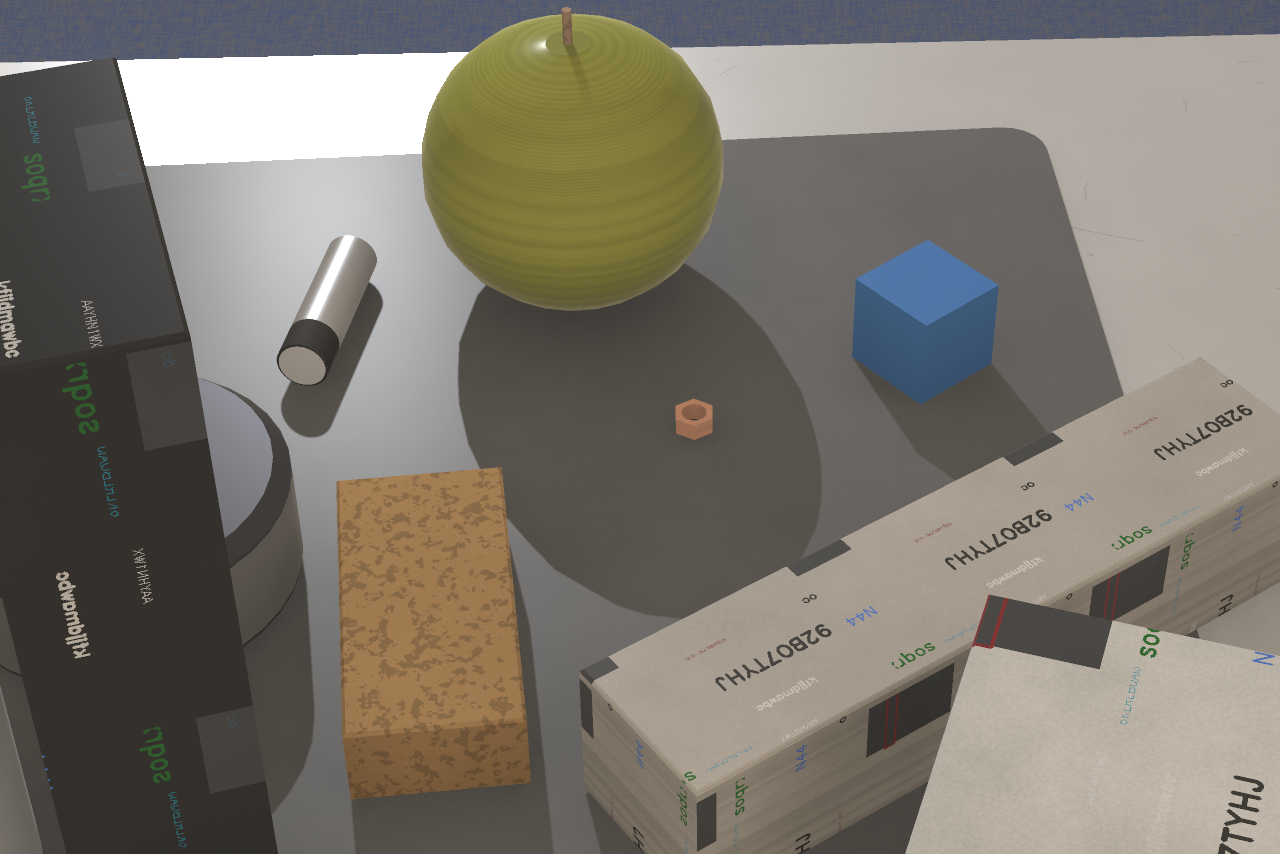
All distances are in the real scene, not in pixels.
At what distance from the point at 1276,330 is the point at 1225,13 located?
1.404 m

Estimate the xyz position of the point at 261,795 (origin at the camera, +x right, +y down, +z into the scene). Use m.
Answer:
(-0.073, 0.071, 0.491)

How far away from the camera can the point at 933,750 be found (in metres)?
0.565

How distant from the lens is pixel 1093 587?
567mm

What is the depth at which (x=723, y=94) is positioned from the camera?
0.789 meters

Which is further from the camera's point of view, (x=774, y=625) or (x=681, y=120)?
(x=681, y=120)

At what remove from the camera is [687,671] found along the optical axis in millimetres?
545

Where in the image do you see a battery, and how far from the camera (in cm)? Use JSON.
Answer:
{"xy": [327, 311], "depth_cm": 68.5}

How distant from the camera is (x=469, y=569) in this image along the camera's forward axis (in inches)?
23.45

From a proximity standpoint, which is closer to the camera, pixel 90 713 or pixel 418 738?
pixel 90 713

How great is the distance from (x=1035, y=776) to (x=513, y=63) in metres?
0.264

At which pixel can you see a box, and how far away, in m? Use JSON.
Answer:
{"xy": [429, 635], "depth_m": 0.579}

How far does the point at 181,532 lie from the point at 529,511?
20.6 cm

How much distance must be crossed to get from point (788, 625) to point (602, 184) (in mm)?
151

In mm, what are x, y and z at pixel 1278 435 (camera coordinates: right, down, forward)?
(151, 2, 601)

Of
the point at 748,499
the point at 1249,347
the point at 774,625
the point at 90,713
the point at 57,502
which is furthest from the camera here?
the point at 1249,347

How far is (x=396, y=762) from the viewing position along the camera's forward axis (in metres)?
0.564

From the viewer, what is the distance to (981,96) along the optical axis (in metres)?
0.786

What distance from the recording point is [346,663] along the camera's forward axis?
1.880ft
